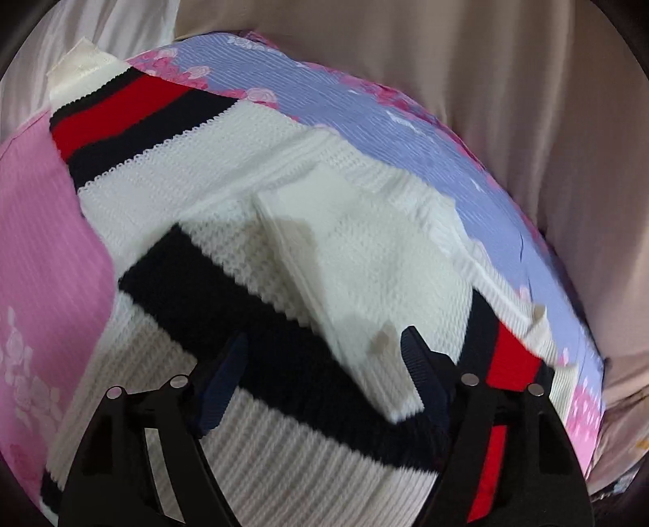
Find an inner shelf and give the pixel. This image doesn't seem to have an inner shelf in it.
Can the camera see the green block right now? no
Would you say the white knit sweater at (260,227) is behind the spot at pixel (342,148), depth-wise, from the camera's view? no
